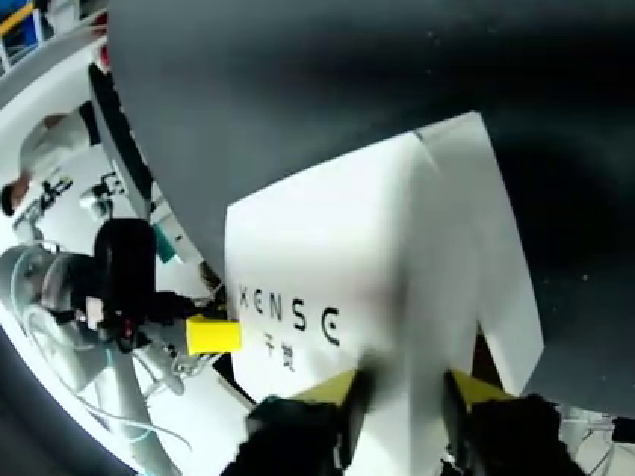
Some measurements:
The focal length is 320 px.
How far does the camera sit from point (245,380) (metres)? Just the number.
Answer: 0.218
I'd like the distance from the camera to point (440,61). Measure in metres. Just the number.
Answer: 0.103
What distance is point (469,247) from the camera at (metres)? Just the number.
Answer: 0.104
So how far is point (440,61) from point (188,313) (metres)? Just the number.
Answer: 0.271
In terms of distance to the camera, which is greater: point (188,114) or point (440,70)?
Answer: point (188,114)
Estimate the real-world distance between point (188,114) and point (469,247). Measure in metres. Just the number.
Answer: 0.324
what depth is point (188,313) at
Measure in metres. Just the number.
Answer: 0.269
